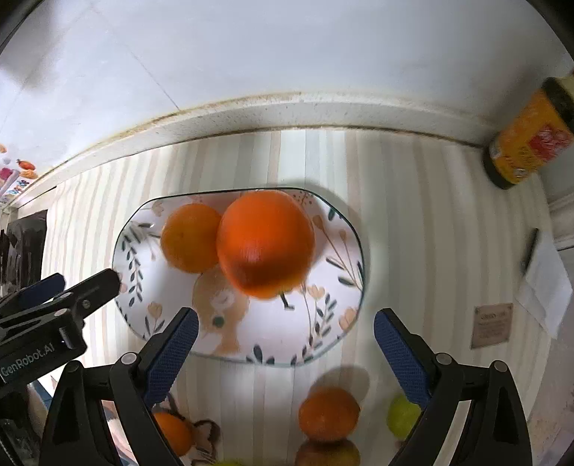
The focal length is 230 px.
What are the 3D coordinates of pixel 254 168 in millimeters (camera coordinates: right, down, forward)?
(-35, -71, 246)

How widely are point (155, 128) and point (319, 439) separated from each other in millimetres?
383

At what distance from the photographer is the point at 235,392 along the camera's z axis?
195 millimetres

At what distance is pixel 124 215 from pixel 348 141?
0.304 meters

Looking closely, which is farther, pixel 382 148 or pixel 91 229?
pixel 91 229

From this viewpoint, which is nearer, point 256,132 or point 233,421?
point 233,421

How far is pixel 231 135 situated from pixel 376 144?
0.171 meters

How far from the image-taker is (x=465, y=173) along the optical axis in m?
0.210

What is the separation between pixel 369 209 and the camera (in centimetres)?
21.8

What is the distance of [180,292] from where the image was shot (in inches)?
8.64

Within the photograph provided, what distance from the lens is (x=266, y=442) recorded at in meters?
0.176

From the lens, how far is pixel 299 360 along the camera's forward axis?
0.171m

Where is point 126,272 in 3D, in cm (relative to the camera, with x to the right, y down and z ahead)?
(-19.1, 4.4, 22.4)

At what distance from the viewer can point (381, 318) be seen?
0.100 metres

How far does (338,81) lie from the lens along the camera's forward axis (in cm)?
19.0

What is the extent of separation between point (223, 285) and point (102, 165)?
327 millimetres

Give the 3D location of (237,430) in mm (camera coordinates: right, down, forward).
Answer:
(-56, 219, 183)

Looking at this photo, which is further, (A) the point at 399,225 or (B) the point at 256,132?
(B) the point at 256,132

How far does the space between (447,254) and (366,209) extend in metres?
0.101

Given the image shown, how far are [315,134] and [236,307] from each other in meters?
0.203

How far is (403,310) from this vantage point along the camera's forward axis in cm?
19.2
